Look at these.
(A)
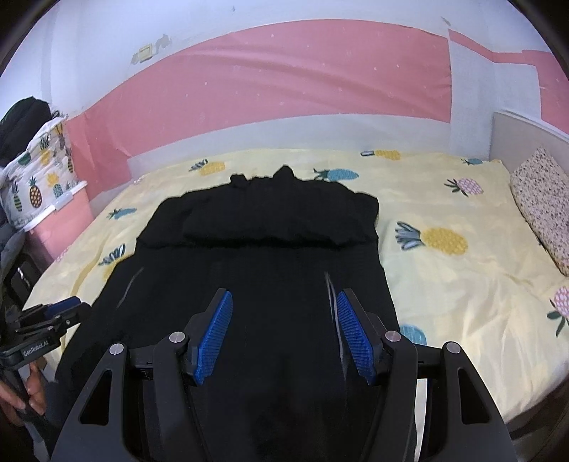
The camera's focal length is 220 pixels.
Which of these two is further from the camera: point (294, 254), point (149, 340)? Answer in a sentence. Between point (294, 254) and point (149, 340), the one lying at greater depth is point (294, 254).
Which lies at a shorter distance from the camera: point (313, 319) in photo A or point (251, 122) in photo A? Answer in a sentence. In the comparison between point (313, 319) in photo A and point (251, 122) in photo A, the closer to the camera is point (313, 319) in photo A.
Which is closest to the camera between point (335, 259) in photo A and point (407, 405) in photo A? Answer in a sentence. Between point (407, 405) in photo A and point (335, 259) in photo A, the nearer to the camera turns out to be point (407, 405) in photo A.
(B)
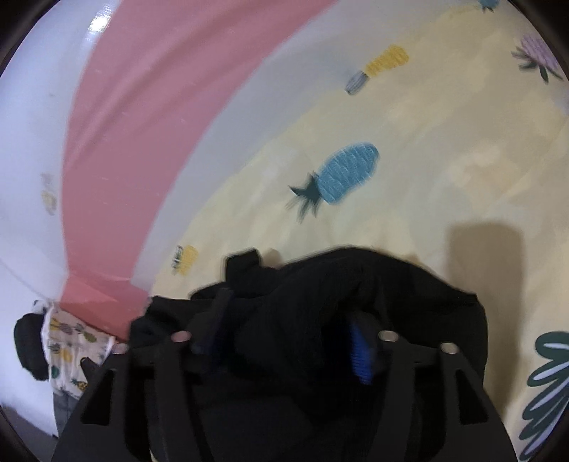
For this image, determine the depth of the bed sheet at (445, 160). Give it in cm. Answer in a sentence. The z-distance from the camera to the bed sheet at (445, 160) is 16.9 cm.
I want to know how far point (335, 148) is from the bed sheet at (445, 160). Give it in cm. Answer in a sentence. The distance from point (335, 148) to the bed sheet at (445, 160) is 18.1 cm.
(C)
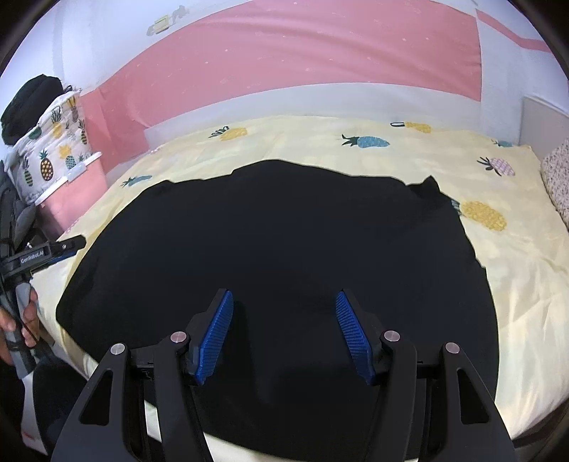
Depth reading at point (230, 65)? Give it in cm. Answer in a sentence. In this image, the depth of point (230, 65) is roughly 69.9 cm.
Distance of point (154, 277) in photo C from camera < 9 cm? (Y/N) N.
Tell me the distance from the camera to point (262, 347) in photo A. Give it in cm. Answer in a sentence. The camera depth at point (262, 347) in photo A is 21.6 cm.
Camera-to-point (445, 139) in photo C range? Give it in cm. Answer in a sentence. The camera is separated from point (445, 139) in photo C by 58.5 cm.
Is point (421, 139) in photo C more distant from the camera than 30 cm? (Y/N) Y.
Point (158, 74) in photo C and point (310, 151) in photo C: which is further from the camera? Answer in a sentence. Seen from the camera, of point (158, 74) in photo C and point (310, 151) in photo C the further one is point (158, 74) in photo C.
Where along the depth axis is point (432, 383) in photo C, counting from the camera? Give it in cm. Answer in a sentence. The depth of point (432, 383) in photo C is 5.2 cm.
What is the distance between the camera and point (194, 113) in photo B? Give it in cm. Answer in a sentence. As far as I can tell, point (194, 113) in photo B is 43.3 cm from the camera.
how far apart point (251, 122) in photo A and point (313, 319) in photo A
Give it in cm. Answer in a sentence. Taking depth into account, point (251, 122) in photo A and point (313, 319) in photo A are 87.5 cm apart.
